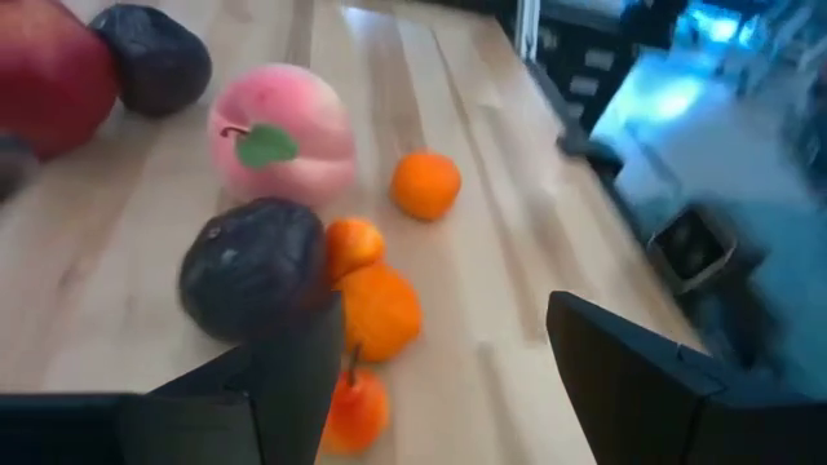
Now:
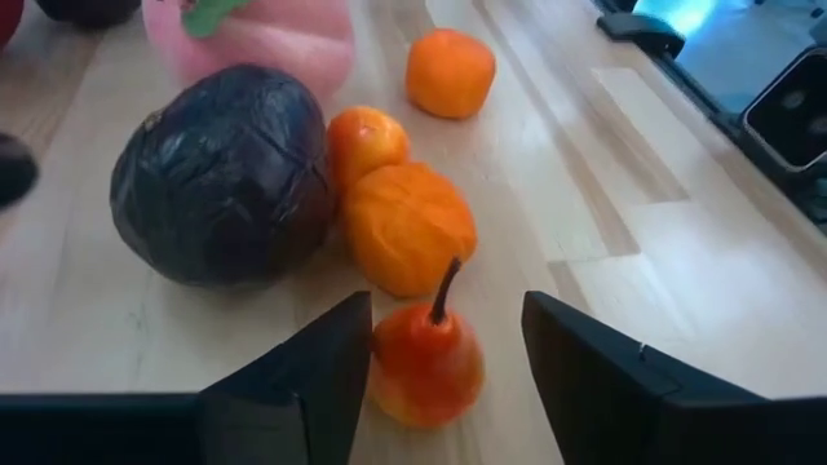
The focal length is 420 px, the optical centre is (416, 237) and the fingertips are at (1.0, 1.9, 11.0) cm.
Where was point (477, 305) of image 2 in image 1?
[414, 374]
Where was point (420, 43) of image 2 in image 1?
[405, 162]
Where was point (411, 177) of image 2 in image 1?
[380, 280]
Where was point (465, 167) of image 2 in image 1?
[426, 262]
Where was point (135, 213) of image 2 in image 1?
[201, 297]
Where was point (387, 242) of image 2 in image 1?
[359, 324]
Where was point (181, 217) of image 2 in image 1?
[229, 303]
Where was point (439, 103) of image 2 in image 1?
[414, 208]
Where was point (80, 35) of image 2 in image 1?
[146, 121]
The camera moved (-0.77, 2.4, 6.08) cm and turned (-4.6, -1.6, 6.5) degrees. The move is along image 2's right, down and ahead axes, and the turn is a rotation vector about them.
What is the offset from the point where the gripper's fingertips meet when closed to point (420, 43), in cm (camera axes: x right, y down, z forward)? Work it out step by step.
Match in image 1: (405, 162)
Lens distortion: small
With the camera's turn undone = (405, 162) rotated by (4.6, 1.6, -6.5) degrees = (406, 128)
Parallax in y = 128 − 43 = 85 px
Pixels from centre = 128 − 237 = -109 px
Depth = (focal length × move down − pixels from centre × move ahead) / parallax = (420 × 2.4 − (-109) × 6.08) / 85 = (1008 − (-662.72)) / 85 = 1670.72 / 85 = 19.7 cm
Right of the camera = (x − centre x) × depth / focal length = (420 − 416) × 19.7 / 420 = 0.2 cm
Down from the camera = (y − centre y) × depth / focal length = (43 − 237) × 19.7 / 420 = -9.1 cm
From the fingertips = (right, down, depth) − fingertips = (0.2, -9.1, 19.7) − (1.0, 1.9, 11.0) = (-0.8, -11.0, 8.7) cm
Is that point where the fingertips would close? no
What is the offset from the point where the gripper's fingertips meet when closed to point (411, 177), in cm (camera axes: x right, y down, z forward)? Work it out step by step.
Match in image 1: (380, 280)
Lens distortion: small
With the camera's turn undone = (380, 280) rotated by (4.6, 1.6, -6.5) degrees = (395, 249)
Parallax in y = 249 − 177 = 72 px
Pixels from centre = 249 − 237 = 12 px
Depth = (focal length × move down − pixels from centre × move ahead) / parallax = (420 × 2.4 − 12 × 6.08) / 72 = (1008 − 72.96) / 72 = 935.04 / 72 = 13.0 cm
Right of the camera = (x − centre x) × depth / focal length = (411 − 416) × 13.0 / 420 = -0.2 cm
Down from the camera = (y − centre y) × depth / focal length = (177 − 237) × 13.0 / 420 = -1.9 cm
From the fingertips = (right, down, depth) − fingertips = (-0.2, -1.9, 13.0) − (1.0, 1.9, 11.0) = (-1.2, -3.8, 2.0) cm
Is that point where the fingertips would close? no
